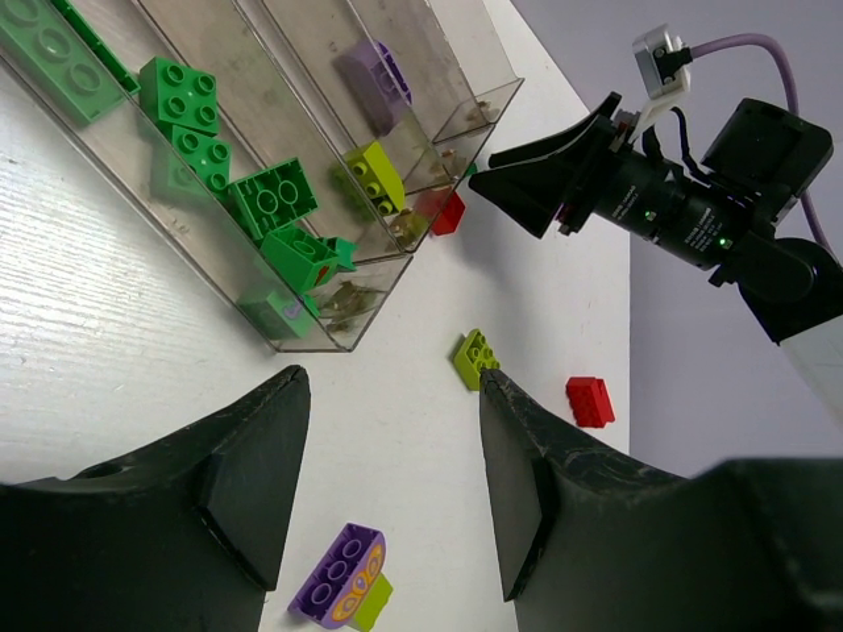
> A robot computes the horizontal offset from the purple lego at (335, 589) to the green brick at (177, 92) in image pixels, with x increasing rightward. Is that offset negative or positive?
negative
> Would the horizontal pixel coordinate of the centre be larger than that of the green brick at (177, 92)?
yes
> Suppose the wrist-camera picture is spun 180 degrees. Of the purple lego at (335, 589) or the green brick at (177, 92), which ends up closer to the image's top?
the purple lego
